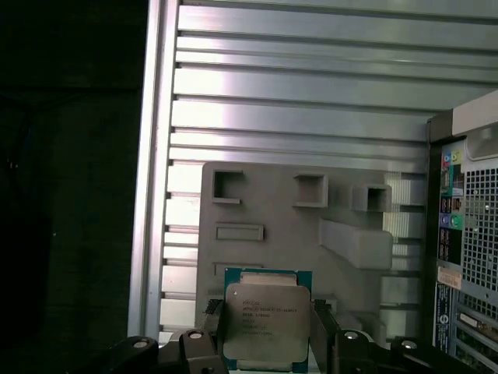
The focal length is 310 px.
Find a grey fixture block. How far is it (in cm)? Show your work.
Position in the image: (366, 247)
Edges: (351, 263), (358, 228)
Size in the image = √((358 − 351)² + (263 − 228)²) = 36 px
Actual size ≈ 2.8 cm
Depth = focal length × actual size / size in the image = 310 × 2.8 / 36 = 24.1 cm
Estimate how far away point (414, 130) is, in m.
0.38
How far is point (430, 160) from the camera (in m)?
0.36
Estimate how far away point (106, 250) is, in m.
1.19
